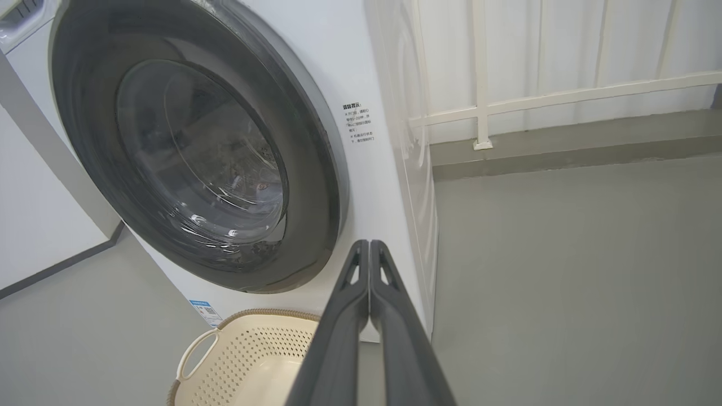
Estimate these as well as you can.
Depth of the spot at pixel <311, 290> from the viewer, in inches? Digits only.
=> 19.1
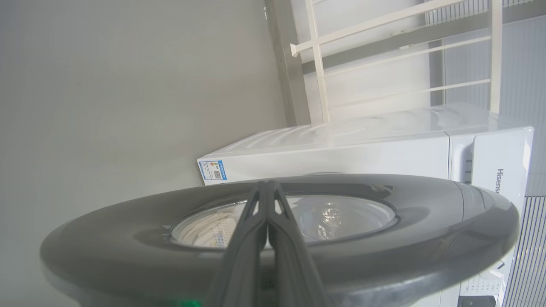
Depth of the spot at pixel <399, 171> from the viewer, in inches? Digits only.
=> 15.6
